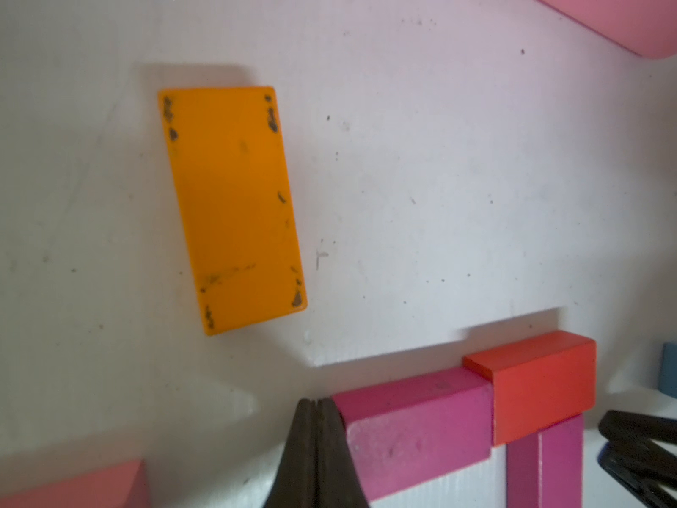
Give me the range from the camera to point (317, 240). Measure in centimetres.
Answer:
9.3 cm
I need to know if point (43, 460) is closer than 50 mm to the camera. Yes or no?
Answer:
no
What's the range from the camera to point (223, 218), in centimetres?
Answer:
7.0 cm
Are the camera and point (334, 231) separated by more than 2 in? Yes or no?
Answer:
yes
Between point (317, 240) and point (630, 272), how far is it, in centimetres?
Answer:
17.2 cm
